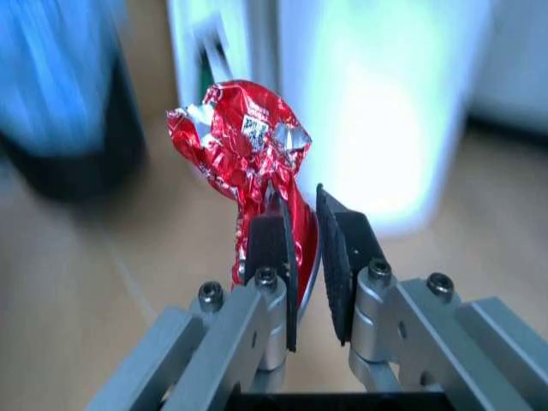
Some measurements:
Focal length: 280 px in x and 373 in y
### Which is closer to where the photo was taken from, point [354, 152] or point [476, 128]?
point [354, 152]

### Between point [38, 207] and point [98, 253], what's the distance?
27.5 cm

### I want to know how far point [425, 71] is from the camera.
38.0 cm

### From the camera's viewpoint, is point [38, 207] closer in than point [18, 388]? (yes/no)
no

### Point [98, 253] closer than 75 cm to the lens? (yes/no)
yes

### Is it more than 23 cm from the camera to point [20, 260]? (yes/no)
yes

